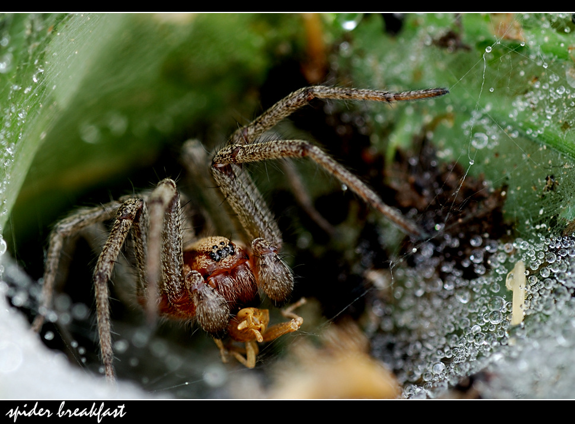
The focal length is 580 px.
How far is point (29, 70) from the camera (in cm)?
3.3
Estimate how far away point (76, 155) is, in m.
0.045
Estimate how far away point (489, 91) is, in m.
0.036
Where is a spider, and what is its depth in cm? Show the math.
Location: (219, 257)
Opposite edges: (35, 328), (447, 92)
Size in the image = √((447 − 35)² + (328 − 92)²) = 475 px
Actual size ≈ 2.7 cm
Distance = focal length × actual size / size in the image = 580 × 2.7 / 475 = 3.3 cm
